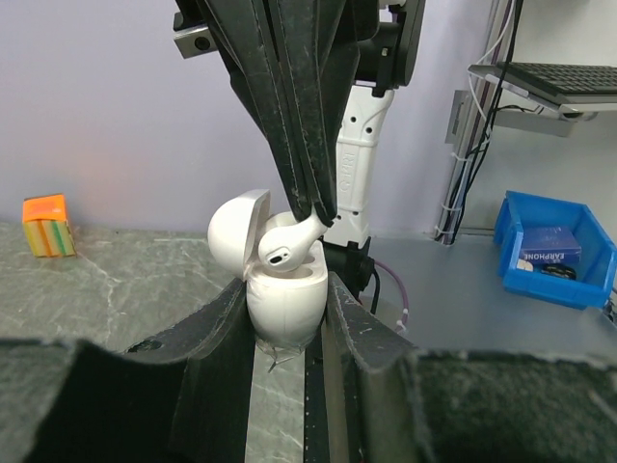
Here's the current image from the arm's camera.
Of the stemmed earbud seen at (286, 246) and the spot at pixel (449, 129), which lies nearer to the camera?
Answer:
stemmed earbud seen at (286, 246)
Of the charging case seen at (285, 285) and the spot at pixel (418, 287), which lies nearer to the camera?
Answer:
charging case seen at (285, 285)
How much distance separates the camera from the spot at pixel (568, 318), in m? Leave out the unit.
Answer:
0.616
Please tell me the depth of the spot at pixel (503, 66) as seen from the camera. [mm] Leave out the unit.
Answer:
559
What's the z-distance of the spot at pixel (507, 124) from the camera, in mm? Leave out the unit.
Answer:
696
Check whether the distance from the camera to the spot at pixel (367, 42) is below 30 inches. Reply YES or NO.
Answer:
YES.
